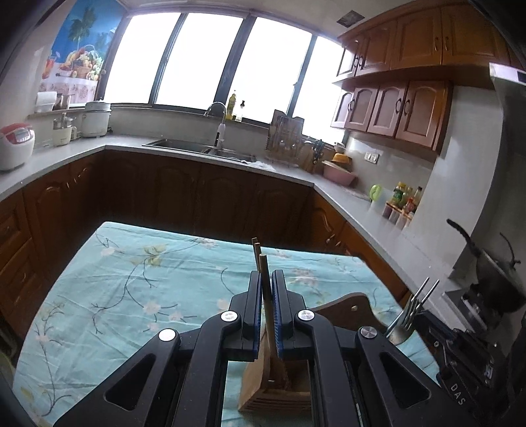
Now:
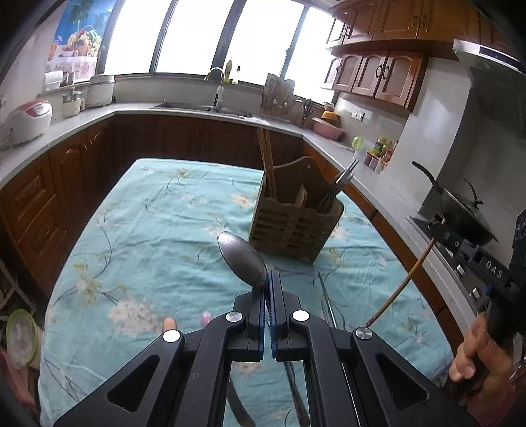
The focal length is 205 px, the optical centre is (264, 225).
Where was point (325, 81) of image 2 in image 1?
[336, 119]
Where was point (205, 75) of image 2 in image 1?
[206, 109]
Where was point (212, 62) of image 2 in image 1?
[215, 96]
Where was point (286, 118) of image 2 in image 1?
[293, 161]
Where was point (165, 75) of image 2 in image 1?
[164, 108]
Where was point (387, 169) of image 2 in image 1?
[412, 224]
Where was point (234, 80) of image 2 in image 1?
[238, 117]
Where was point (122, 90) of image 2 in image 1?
[119, 121]
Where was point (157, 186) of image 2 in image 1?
[112, 279]
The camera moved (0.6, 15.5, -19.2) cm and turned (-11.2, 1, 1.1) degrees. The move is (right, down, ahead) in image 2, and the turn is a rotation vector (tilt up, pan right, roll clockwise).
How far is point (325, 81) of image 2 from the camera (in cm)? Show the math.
Same point in image 1: (336, 119)
Lens distortion: too large to triangulate
Estimated depth ≈ 166.8 cm
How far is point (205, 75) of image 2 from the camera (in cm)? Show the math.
Same point in image 1: (206, 109)
Lens distortion: too large to triangulate
Estimated depth ≈ 147.4 cm
